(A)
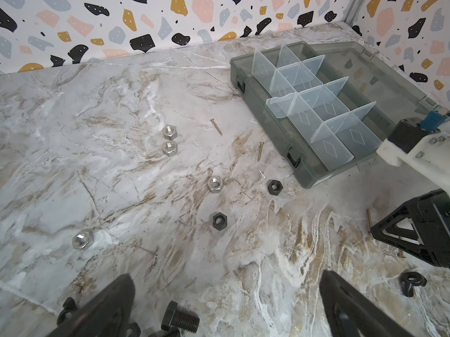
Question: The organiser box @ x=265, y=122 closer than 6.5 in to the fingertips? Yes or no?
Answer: no

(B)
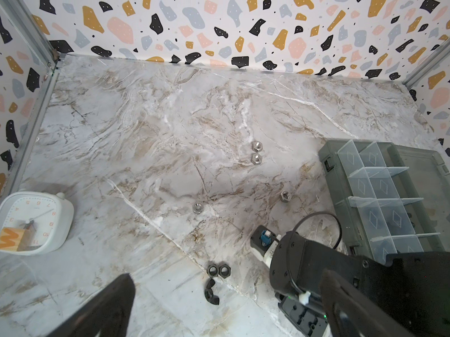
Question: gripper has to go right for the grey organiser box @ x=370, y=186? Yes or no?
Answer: yes

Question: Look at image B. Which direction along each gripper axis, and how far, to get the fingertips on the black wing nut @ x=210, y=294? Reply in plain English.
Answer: Measured from the fingertips in the gripper frame, the black wing nut @ x=210, y=294 lies 1.1 in to the left, 8.8 in down and 5.7 in forward.

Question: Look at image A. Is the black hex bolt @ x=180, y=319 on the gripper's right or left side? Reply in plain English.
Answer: Relative to my fingers, the black hex bolt @ x=180, y=319 is on my left.

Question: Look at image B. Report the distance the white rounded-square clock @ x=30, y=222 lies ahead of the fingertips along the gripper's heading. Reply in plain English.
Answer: The approach-axis offset between the TCP and the white rounded-square clock @ x=30, y=222 is 7.4 in.

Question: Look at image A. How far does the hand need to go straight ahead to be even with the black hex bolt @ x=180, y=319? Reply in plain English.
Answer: For the fingertips to be even with the black hex bolt @ x=180, y=319, the arm must advance 2.5 in.

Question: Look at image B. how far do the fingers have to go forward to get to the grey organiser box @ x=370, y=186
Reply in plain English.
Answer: Along where the gripper points, the separation between its tips and the grey organiser box @ x=370, y=186 is 11.7 in.

